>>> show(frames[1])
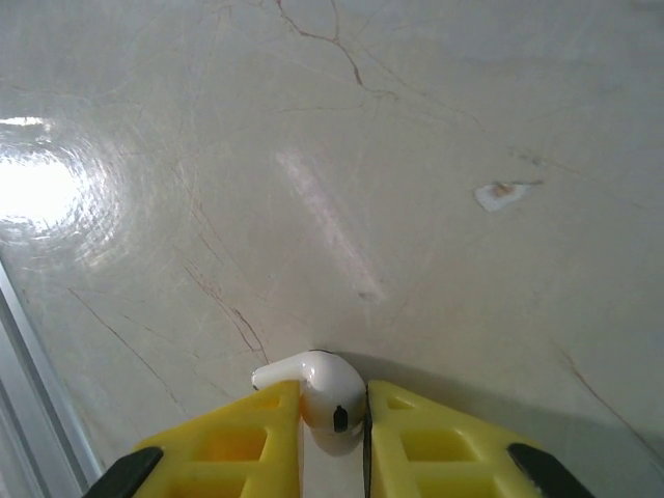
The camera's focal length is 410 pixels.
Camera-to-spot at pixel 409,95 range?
8.3 centimetres
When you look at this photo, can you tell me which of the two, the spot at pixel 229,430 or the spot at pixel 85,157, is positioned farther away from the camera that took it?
the spot at pixel 85,157
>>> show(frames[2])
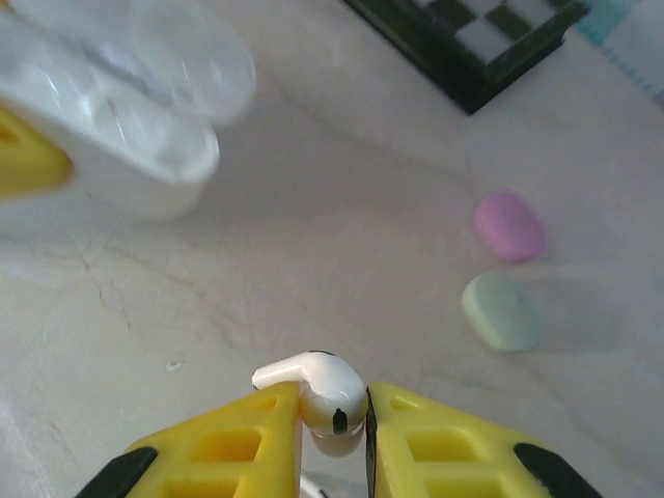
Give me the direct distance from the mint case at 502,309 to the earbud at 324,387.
23.4 centimetres
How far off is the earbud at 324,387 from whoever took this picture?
8.4 centimetres
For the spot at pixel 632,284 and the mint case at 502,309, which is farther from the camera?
the spot at pixel 632,284
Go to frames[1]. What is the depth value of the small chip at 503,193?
7.7 centimetres
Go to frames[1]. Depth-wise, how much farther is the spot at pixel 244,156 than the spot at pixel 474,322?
2.1 centimetres
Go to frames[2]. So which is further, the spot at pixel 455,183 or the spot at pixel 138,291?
the spot at pixel 455,183
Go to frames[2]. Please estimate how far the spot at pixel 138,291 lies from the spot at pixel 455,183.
26.3 centimetres
